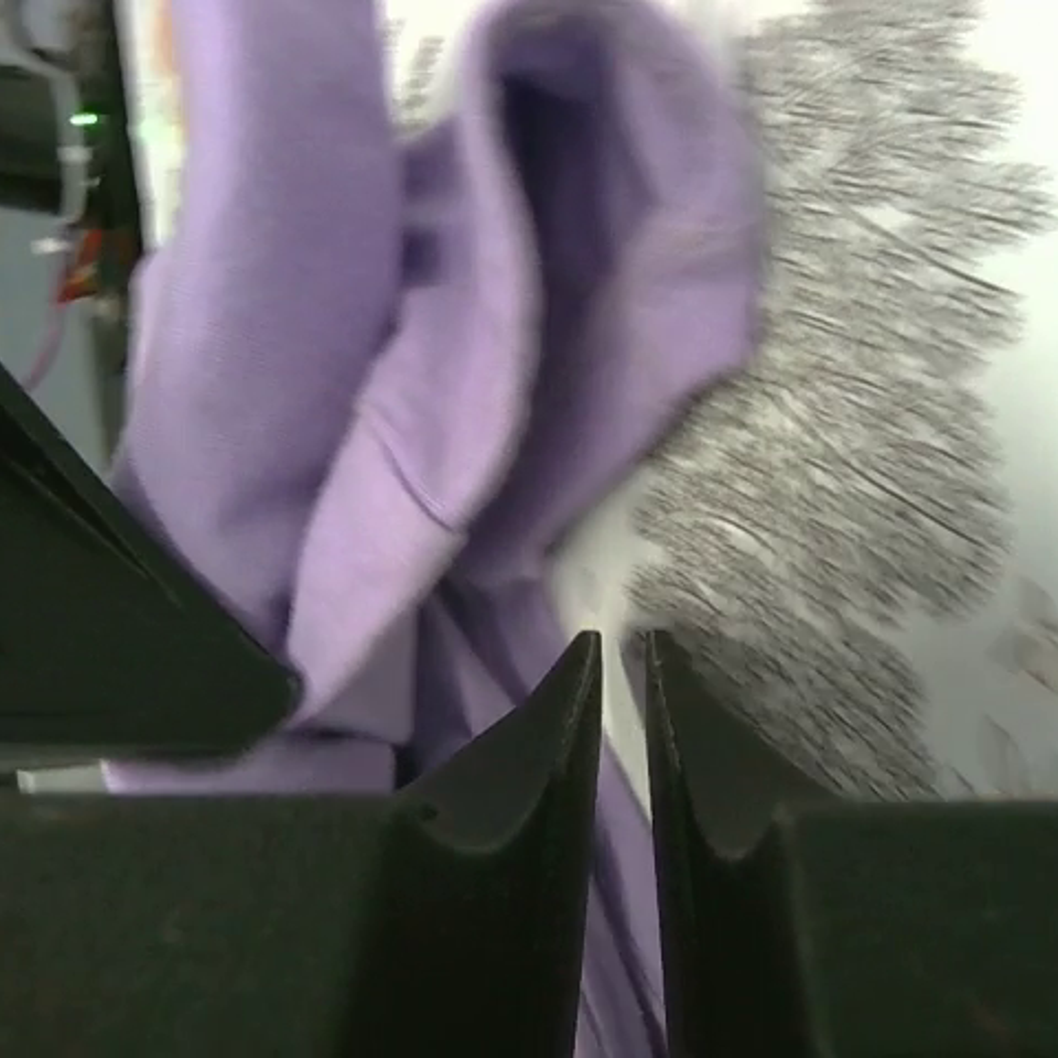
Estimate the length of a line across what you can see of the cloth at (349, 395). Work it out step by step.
Real size ≈ 8.4 cm
Opposite edges: (132, 391), (686, 403)
Size in the image = √((686 − 132)² + (403 − 391)²) = 554 px
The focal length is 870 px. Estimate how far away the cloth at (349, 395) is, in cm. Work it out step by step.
Distance = focal length × real size / size in the image = 870 × 8.4 / 554 = 13.2 cm
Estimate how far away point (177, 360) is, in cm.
12.2
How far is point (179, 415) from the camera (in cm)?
12.3
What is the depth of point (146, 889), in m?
0.03
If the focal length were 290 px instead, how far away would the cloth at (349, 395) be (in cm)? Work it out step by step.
Distance = focal length × real size / size in the image = 290 × 8.4 / 554 = 4.4 cm
